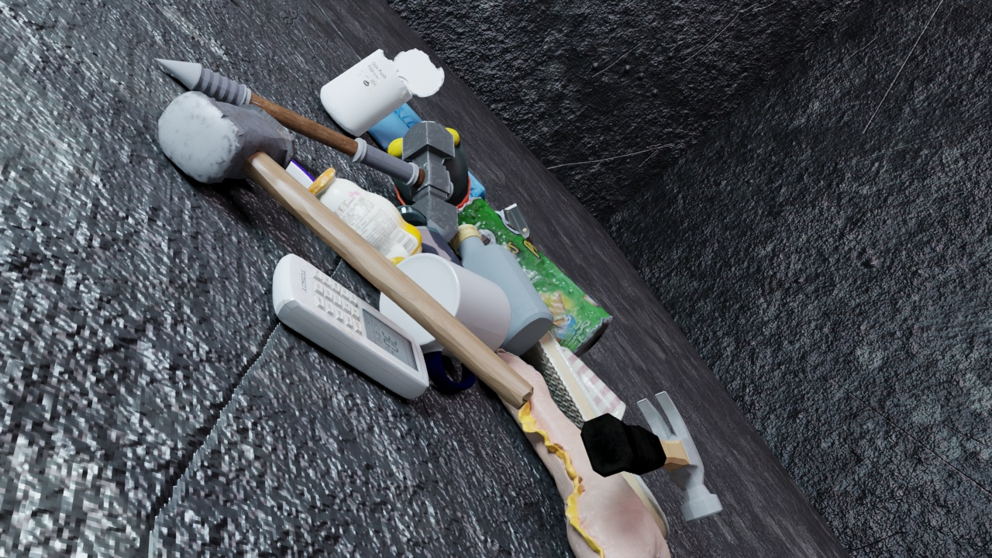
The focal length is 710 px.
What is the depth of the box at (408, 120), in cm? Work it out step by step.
Opposite edges: (398, 108), (482, 198)
True span across the view ≈ 18.6 cm
Span in pixels = √((482 − 398)² + (198 − 108)²) = 123 px
Depth = focal length × true span / span in pixels = 710 × 18.6 / 123 = 107.4 cm
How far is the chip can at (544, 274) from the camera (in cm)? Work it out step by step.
Opposite edges: (461, 209), (597, 341)
True span across the view ≈ 22.5 cm
Span in pixels = √((597 − 461)² + (341 − 209)²) = 190 px
Depth = focal length × true span / span in pixels = 710 × 22.5 / 190 = 84.1 cm
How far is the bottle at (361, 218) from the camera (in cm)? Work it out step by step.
Opposite edges: (324, 170), (419, 252)
True span across the view ≈ 11.0 cm
Span in pixels = √((419 − 324)² + (252 − 170)²) = 125 px
Depth = focal length × true span / span in pixels = 710 × 11.0 / 125 = 62.5 cm
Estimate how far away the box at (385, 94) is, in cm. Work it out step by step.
Opposite edges: (329, 115), (429, 58)
True span across the view ≈ 15.2 cm
Span in pixels = √((429 − 329)² + (115 − 58)²) = 115 px
Depth = focal length × true span / span in pixels = 710 × 15.2 / 115 = 93.8 cm
